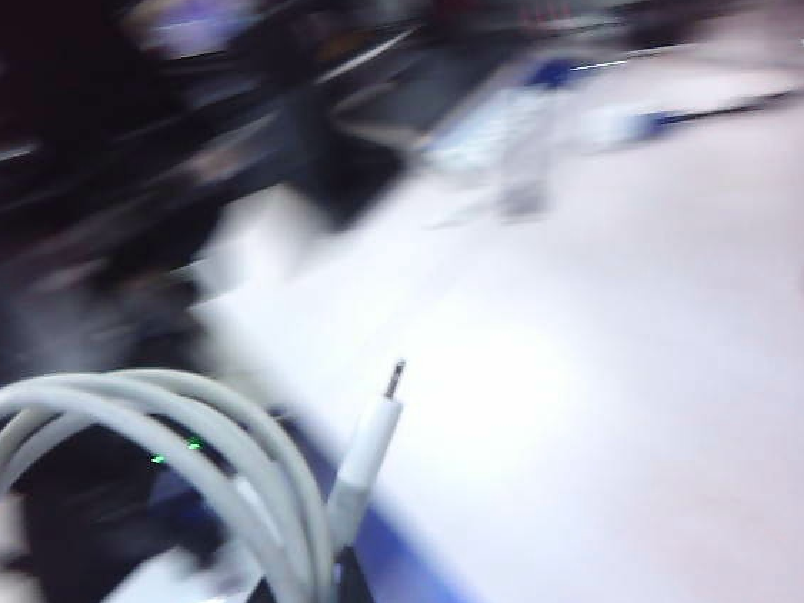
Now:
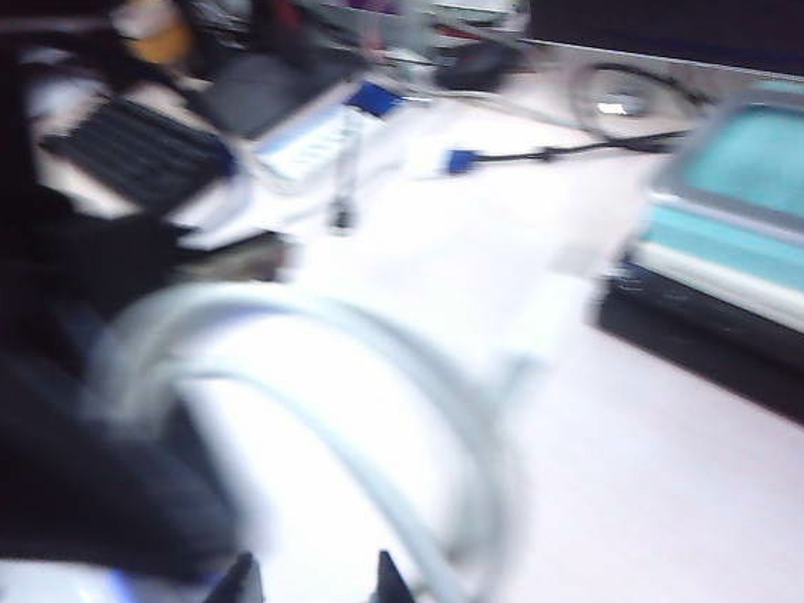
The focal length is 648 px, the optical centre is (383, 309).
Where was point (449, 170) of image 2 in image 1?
[634, 138]
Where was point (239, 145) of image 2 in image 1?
[404, 145]
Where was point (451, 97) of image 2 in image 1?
[634, 58]
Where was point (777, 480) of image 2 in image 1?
out of view
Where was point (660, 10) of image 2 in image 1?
out of view
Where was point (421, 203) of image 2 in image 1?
[607, 178]
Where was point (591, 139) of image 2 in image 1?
out of view
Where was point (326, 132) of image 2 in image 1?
[495, 118]
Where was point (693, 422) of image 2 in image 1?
out of view
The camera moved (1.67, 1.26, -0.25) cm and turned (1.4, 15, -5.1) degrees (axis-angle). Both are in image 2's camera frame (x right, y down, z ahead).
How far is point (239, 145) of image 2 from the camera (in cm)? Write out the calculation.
Match in image 1: (404, 145)
Lens distortion: small
With the camera's turn undone = (404, 145) rotated by (-1.4, -15, 5.1) degrees = (247, 153)
Parallax in x = 247 - 239 = 8 px, too small to triangulate
Depth by eye: about 89.8 cm
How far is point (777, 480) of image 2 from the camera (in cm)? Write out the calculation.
Match in image 1: out of view, so can't triangulate
Depth by eye: about 41.3 cm
